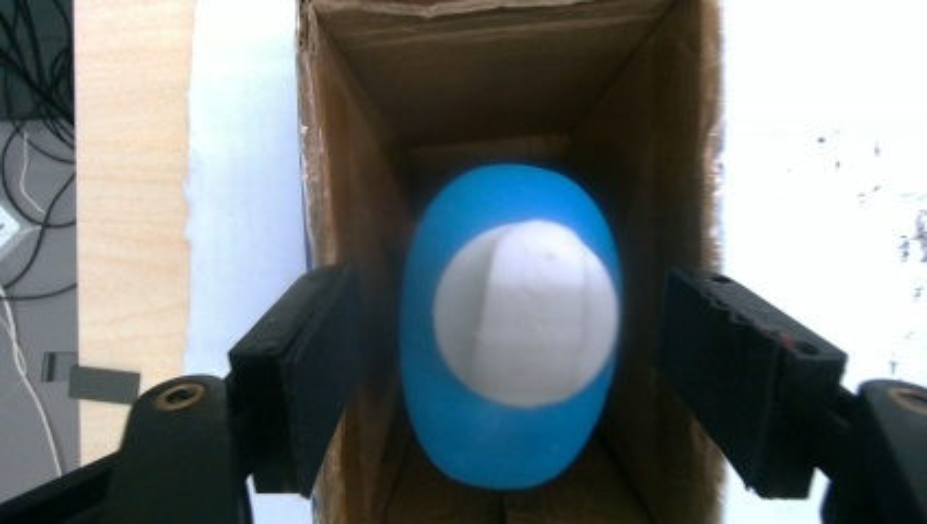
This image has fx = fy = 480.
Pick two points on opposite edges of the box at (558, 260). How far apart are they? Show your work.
Physical size ≈ 9.4 cm
Edge pixels: (315, 263), (711, 259)
Apparent size = √((711 - 315)² + (263 - 259)²) = 396 px
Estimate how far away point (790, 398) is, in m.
0.067
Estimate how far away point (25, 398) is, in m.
0.992
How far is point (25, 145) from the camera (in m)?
0.984
